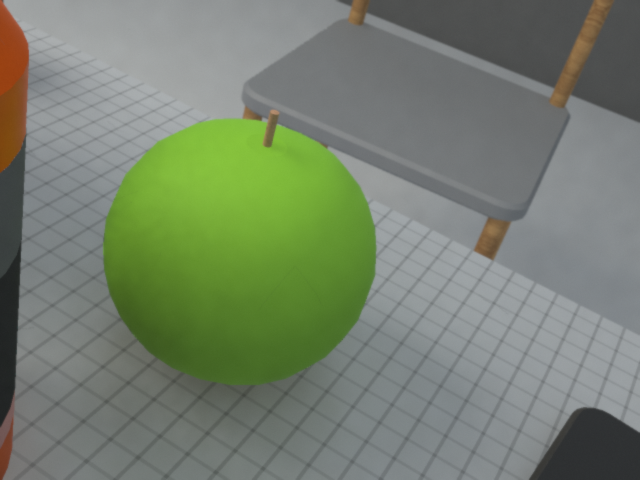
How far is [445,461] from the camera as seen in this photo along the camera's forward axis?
0.822 feet

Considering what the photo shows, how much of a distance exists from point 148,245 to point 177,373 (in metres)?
0.055

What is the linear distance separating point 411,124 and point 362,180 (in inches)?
29.58

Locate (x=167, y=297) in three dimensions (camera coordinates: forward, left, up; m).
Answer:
(0.213, 0.039, -0.015)

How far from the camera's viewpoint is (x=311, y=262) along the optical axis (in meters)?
0.214

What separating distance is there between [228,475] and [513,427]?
0.096 meters

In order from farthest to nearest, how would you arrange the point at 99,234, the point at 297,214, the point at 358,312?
the point at 99,234
the point at 358,312
the point at 297,214

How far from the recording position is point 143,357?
25.4 centimetres

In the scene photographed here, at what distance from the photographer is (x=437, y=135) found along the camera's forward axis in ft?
3.970

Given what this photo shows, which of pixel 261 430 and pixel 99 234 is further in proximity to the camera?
pixel 99 234

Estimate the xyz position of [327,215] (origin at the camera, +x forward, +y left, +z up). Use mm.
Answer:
(219, -2, 6)

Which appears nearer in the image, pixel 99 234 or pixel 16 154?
pixel 16 154

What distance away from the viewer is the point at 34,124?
341 mm

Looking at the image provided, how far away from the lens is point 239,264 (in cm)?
20.8

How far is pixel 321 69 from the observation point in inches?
50.96

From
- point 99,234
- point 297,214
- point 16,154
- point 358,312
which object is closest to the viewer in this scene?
point 16,154

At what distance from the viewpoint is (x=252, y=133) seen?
0.755 ft

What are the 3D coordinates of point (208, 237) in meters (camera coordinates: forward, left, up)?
(0.209, 0.028, 0.001)

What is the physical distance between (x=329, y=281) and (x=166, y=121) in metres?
0.177

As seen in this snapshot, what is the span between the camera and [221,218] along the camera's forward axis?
0.688 feet

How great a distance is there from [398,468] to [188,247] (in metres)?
0.092

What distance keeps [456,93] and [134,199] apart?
3.867 feet

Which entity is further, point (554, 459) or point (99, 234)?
point (99, 234)
